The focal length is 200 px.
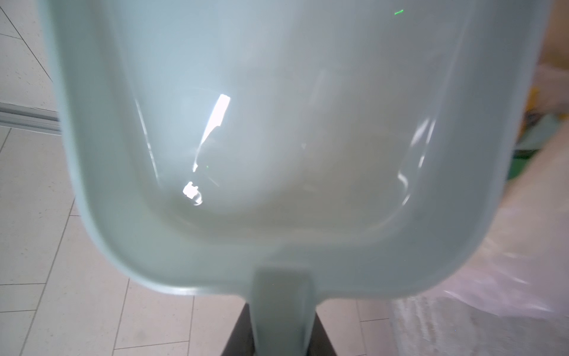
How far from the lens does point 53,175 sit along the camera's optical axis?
16.06 inches

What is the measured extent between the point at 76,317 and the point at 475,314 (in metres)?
0.659

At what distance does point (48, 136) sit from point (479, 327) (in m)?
0.878

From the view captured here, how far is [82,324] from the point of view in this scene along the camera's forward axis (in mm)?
339

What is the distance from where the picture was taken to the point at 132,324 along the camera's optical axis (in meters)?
0.359

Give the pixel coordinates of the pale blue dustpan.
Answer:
(277, 138)

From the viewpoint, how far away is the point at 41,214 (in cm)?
37.7

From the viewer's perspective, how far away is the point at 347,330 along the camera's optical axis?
445 mm

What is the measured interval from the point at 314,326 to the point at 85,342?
0.464 meters

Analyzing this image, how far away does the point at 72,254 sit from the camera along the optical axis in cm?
37.0

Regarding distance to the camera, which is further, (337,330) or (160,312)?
(337,330)

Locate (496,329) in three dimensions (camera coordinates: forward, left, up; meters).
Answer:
(0.288, -0.322, -0.191)

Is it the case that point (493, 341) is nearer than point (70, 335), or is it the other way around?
point (493, 341)

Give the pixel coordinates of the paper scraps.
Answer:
(530, 104)

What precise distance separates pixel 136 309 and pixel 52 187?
0.947 feet

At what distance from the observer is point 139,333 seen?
1.171ft

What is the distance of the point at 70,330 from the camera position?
332 millimetres

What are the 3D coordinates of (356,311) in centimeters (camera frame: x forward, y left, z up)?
(46.6, -18.9, -27.1)

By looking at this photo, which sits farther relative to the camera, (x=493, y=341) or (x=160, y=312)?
(x=160, y=312)
